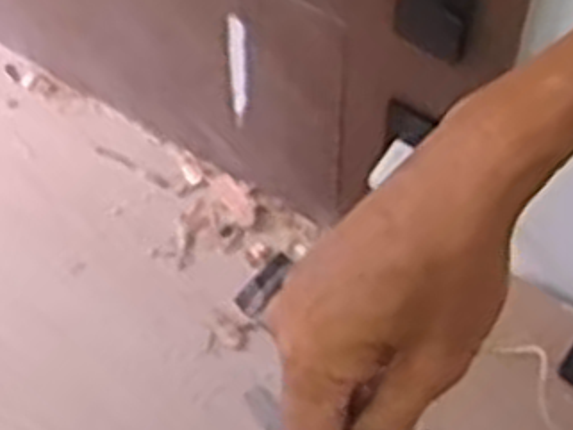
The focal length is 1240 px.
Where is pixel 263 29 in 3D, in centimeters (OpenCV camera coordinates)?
(-2.6, -21.1, 144.1)

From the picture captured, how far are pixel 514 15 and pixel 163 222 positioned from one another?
760 millimetres

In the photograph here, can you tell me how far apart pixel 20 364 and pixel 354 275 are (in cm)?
133.4

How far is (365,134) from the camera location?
1493mm

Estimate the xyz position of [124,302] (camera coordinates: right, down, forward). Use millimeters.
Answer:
(-226, 122, 1733)

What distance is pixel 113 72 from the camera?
70.63 inches

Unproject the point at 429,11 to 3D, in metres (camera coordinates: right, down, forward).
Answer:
(0.141, -0.199, 1.239)

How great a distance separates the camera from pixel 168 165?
1844 mm

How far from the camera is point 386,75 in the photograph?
1.374 metres

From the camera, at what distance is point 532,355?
4.855ft

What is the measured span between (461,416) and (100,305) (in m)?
0.544

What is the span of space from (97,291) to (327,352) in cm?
135.0

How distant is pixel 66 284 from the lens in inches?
68.12

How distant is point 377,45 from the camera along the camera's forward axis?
52.57 inches

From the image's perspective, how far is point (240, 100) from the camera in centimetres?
162.3

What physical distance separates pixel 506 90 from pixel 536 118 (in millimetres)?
19

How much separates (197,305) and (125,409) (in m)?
0.177

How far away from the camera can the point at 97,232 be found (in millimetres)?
1784
